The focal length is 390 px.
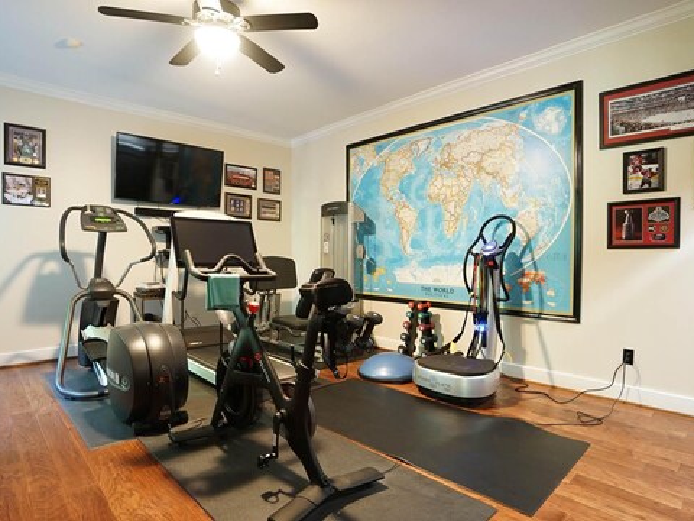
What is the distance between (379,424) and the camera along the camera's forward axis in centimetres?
249

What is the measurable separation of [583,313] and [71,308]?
3.94 metres

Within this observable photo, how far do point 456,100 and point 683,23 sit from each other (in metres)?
1.76

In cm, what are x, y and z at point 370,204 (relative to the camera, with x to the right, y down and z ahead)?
(30, -67, 467)

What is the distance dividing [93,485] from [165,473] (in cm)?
30

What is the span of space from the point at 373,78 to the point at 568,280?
2536 millimetres

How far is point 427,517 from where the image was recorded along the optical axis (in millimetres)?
1580

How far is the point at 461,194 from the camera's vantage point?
3774mm

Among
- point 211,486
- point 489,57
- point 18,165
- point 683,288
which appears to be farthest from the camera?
point 18,165

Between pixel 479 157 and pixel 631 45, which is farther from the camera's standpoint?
pixel 479 157

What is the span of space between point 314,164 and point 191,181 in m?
1.63

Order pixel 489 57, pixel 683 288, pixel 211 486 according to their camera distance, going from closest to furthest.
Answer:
pixel 211 486 < pixel 683 288 < pixel 489 57

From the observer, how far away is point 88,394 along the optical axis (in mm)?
2956

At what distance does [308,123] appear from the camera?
16.7 ft

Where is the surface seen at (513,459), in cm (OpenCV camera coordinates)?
(89, 106, 203)

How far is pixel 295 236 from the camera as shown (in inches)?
229

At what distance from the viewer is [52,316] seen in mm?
4076

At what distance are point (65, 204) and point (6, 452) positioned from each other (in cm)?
276

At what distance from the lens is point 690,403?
252 cm

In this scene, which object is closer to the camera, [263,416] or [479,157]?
[263,416]

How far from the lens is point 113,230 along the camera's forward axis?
3385mm

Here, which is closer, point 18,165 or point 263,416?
point 263,416

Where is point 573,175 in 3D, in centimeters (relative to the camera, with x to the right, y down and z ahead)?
(182, -68, 303)
